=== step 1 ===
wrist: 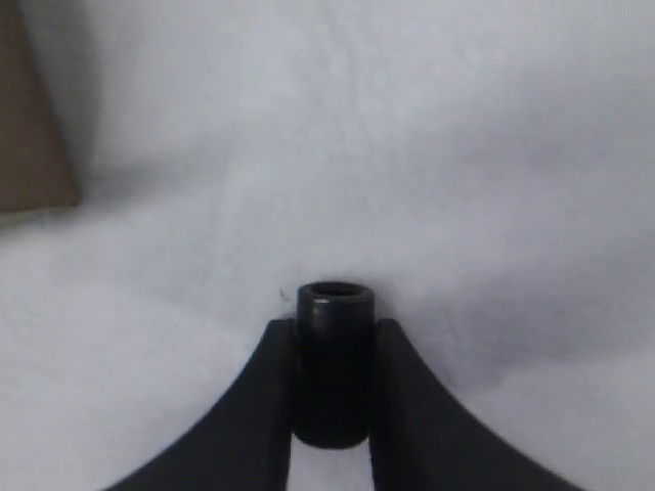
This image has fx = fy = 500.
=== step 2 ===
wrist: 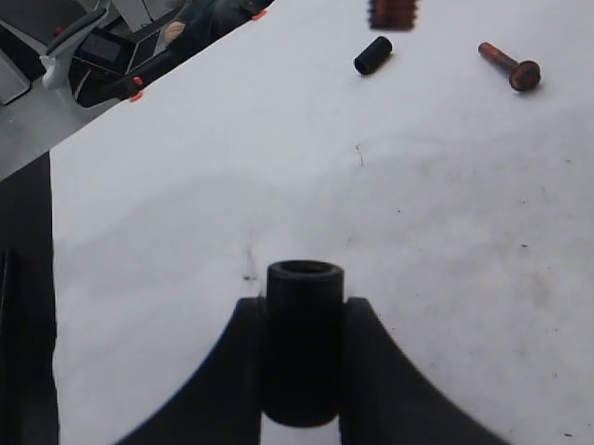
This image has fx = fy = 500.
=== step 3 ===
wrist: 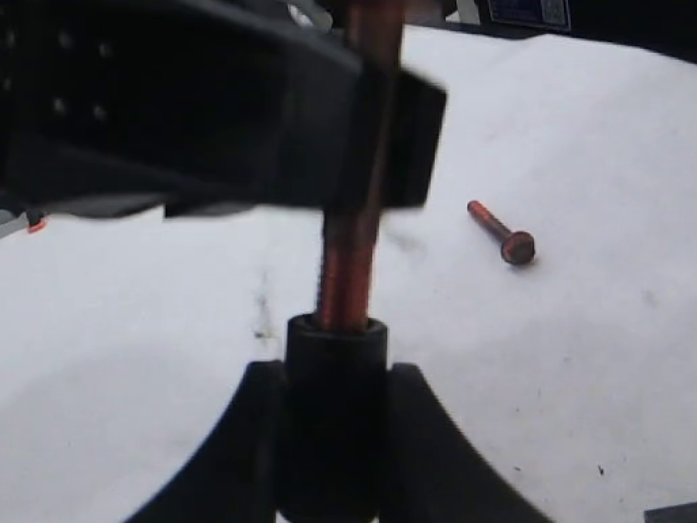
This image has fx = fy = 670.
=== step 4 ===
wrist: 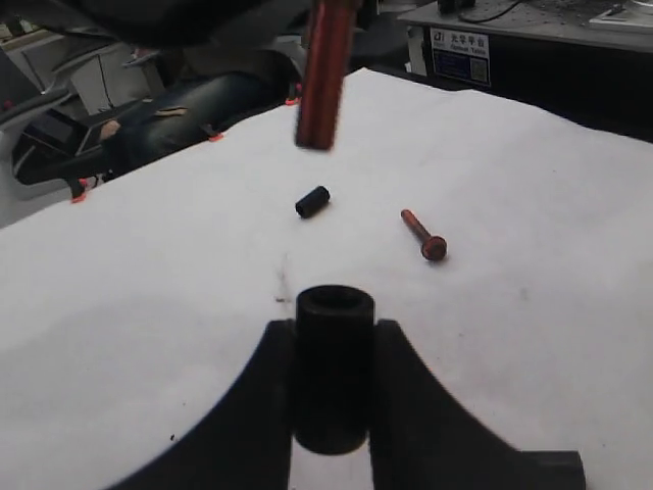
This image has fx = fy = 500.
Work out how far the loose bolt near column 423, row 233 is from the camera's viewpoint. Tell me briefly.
About 15.9 inches from the camera.

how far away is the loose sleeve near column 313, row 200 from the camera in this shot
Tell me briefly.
About 19.0 inches from the camera.

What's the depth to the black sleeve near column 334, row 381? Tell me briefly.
Looks like 4.1 inches.

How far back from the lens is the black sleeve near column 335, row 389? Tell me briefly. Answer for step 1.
The depth is 4.2 inches.

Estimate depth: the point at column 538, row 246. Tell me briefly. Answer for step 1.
The camera is 4.9 inches from the point at column 538, row 246.

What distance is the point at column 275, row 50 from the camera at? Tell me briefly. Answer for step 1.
Roughly 4.8 inches from the viewpoint.

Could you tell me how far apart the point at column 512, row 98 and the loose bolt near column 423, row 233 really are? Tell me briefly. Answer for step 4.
My estimate is 13.7 inches.

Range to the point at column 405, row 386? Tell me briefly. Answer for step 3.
About 4.2 inches.

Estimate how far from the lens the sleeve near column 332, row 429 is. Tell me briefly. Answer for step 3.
That's 4.1 inches.

